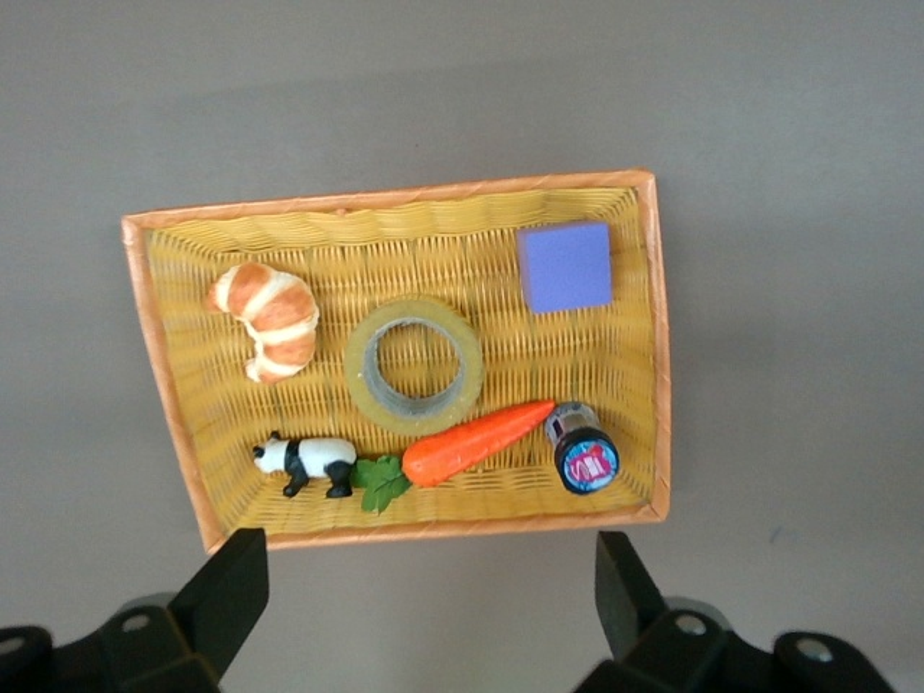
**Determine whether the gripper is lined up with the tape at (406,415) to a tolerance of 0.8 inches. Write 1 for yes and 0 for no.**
0

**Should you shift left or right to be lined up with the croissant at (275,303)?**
left

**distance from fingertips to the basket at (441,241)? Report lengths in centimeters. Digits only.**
34.6

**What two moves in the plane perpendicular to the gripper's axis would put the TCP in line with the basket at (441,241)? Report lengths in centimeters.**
left: 1.2 / up: 12.8

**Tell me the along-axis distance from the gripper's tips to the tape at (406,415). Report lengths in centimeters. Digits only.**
29.4

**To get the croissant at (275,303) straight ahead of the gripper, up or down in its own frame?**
up

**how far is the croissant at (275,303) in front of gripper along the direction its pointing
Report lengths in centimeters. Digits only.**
27.8

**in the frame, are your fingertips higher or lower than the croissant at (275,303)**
lower

